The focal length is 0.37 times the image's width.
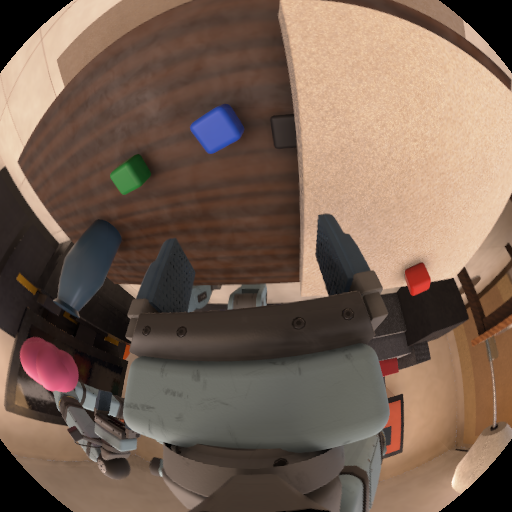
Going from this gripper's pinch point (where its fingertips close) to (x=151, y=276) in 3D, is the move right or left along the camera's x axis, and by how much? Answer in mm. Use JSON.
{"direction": "left", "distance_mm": 55}

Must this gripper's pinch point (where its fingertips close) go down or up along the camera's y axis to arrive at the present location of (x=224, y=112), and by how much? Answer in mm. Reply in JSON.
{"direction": "up", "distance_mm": 153}

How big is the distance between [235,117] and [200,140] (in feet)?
0.174

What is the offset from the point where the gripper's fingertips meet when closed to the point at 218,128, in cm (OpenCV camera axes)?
(-3.8, -13.9, 4.9)

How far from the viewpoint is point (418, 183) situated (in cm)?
17.0

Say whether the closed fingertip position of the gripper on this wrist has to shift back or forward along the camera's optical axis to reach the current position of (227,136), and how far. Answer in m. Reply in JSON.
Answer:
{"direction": "forward", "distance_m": 0.057}

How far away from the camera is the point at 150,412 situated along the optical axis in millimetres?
41

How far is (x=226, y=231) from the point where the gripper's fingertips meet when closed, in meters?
0.257

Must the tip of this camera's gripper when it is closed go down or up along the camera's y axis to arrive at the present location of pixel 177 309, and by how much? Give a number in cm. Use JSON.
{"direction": "down", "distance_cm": 4.0}

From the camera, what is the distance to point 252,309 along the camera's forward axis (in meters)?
0.067

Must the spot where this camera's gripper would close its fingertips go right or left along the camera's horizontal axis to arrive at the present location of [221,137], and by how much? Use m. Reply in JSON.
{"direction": "left", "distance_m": 0.035}

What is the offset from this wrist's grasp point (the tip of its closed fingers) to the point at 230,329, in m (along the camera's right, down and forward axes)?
(-0.004, 0.032, -0.068)

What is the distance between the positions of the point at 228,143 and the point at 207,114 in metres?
0.045

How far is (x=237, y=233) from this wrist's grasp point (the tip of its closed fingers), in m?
0.255

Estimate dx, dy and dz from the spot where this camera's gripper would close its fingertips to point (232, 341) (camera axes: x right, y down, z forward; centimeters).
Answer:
(-0.3, 3.5, -7.2)

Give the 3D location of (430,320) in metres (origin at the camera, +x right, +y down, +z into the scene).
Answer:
(1.226, 0.453, 0.874)

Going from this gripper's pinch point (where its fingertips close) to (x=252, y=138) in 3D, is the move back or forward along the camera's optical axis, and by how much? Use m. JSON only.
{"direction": "forward", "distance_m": 0.100}

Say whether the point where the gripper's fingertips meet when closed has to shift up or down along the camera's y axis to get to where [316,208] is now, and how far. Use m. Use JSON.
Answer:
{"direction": "up", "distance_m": 0.053}

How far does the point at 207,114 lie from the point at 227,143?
44 mm

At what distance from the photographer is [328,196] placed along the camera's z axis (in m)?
0.210
